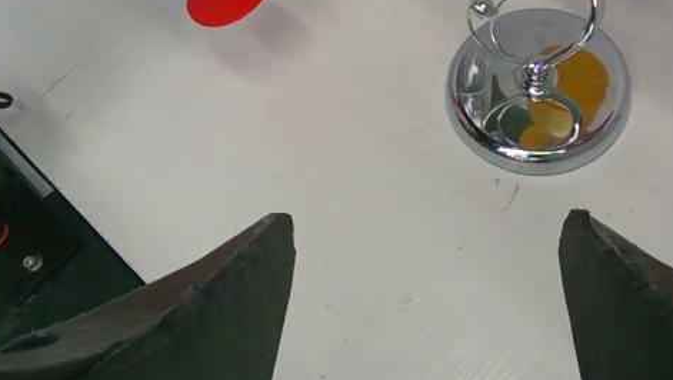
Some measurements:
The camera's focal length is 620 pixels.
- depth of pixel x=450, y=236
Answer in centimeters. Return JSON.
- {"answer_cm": 45.9}
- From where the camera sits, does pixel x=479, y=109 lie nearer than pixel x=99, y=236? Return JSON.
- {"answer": true}
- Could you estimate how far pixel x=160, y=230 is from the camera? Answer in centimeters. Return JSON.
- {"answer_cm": 52.8}
